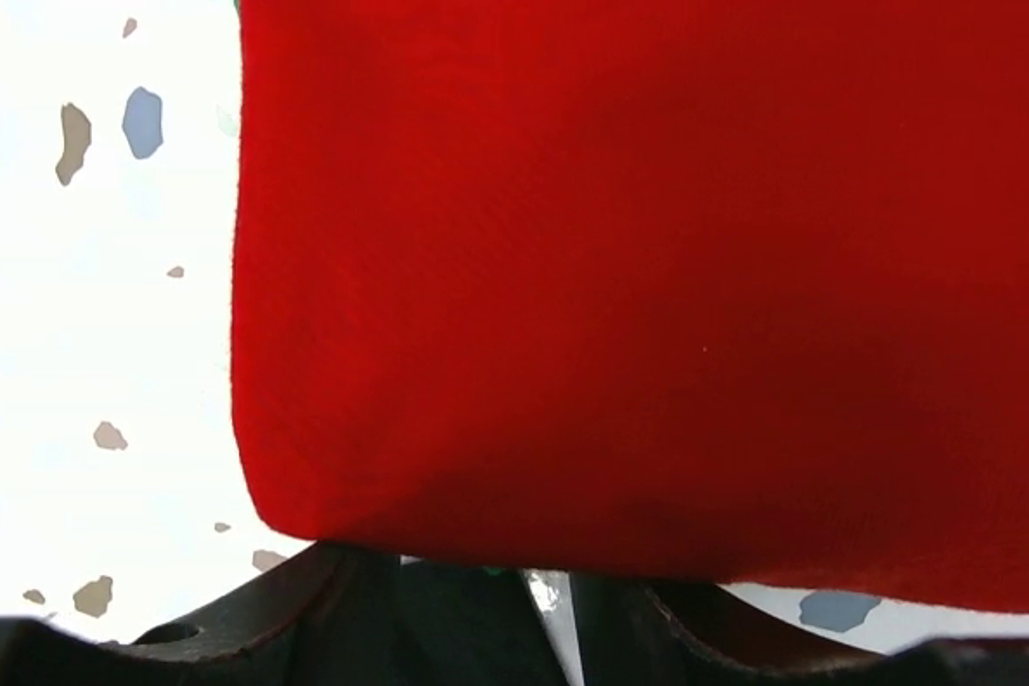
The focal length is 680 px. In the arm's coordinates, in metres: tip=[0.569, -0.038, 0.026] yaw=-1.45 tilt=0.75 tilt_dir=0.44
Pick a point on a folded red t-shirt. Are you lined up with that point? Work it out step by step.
Folded red t-shirt: at (648, 260)
Where the gripper would land if lowered straight down: (482, 508)
Offset right in the picture ≈ 0.035 m
Offset up in the picture ≈ 0.050 m
Picture right, in the arm's axes = (cos(yaw), sin(yaw)) = (cos(-1.45), sin(-1.45)) = (0.121, -0.993)
Picture up, in the arm's axes = (-sin(yaw), cos(yaw)) = (0.993, 0.121)
Move = offset right * picture right + offset up * picture up = 0.035 * (0.121, -0.993) + 0.050 * (0.993, 0.121) = (0.054, -0.029) m
Target = tip + move = (0.569, -0.038) + (0.054, -0.029) = (0.623, -0.067) m
Distance to move = sqrt(0.054^2 + (-0.029)^2) = 0.061 m
Lined up (within 0.02 m)? 0.061 >= 0.02, so no
